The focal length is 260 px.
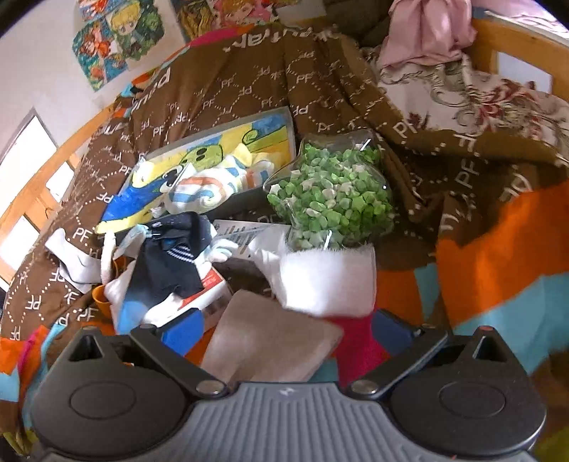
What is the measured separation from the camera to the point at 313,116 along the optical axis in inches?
16.76

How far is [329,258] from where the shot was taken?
0.212 m

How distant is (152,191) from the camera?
1.561ft

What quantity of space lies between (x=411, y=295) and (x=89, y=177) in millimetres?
718

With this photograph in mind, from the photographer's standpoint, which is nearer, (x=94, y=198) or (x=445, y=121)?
(x=445, y=121)

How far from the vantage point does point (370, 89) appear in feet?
1.317

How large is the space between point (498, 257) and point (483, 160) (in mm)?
149

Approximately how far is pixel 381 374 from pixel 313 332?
13.4 centimetres

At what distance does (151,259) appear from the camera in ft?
0.698

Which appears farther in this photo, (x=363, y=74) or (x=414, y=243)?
(x=363, y=74)

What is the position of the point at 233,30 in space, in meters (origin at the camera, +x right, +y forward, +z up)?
(-0.174, 0.617, 0.693)

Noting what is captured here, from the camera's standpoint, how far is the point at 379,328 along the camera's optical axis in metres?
0.109

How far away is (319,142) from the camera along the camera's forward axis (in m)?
0.302

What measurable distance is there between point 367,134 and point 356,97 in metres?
0.206

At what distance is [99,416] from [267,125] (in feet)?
1.727

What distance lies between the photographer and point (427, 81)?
1.094 feet

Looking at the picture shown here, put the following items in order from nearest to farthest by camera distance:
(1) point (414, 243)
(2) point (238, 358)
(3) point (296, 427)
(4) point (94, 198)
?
(3) point (296, 427)
(2) point (238, 358)
(1) point (414, 243)
(4) point (94, 198)

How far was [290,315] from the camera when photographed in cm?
21.5

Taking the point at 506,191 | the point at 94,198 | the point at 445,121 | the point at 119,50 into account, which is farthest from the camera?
the point at 119,50

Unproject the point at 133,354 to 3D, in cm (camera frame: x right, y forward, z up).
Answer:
(-5.3, 7.4, -3.7)

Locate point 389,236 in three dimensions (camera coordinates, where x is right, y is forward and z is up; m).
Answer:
(0.105, 0.260, 0.010)

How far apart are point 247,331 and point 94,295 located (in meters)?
0.209

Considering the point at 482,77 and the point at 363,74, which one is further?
the point at 363,74
